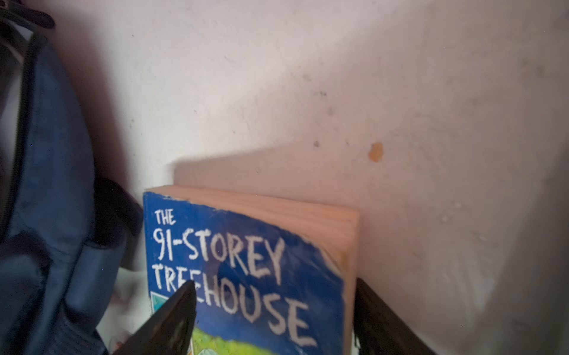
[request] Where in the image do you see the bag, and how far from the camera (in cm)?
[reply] (x=46, y=184), 14.2 centimetres
